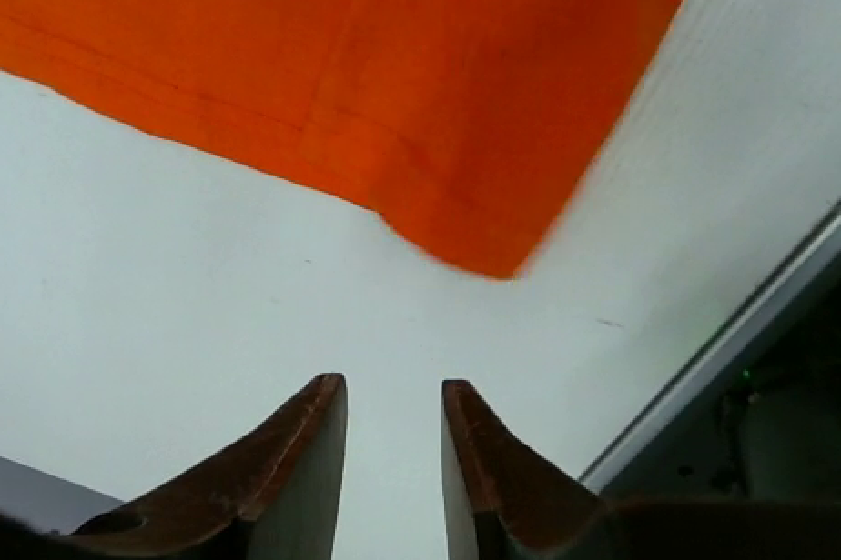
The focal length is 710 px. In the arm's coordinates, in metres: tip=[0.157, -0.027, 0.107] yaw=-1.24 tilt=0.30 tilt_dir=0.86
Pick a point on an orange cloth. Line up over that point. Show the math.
Orange cloth: pixel (415, 40)
Going straight down, the gripper lands at: (447, 198)
Offset right in the picture ≈ -0.009 m
Offset up in the picture ≈ 0.048 m
Picture right, in the arm's axes = (cos(yaw), sin(yaw)) = (cos(-1.24), sin(-1.24)) = (0.325, -0.946)
Picture up, in the arm's axes = (-sin(yaw), cos(yaw)) = (0.946, 0.325)
Move = offset right × picture right + offset up × picture up = -0.009 × (0.325, -0.946) + 0.048 × (0.946, 0.325) = (0.042, 0.024) m
Target = tip + move = (0.157, -0.027) + (0.042, 0.024) = (0.199, -0.003) m
Length of the move = √(0.042² + 0.024²) = 0.048 m
Already lined up (within 0.02 m)? 0.048 ≥ 0.02, so no
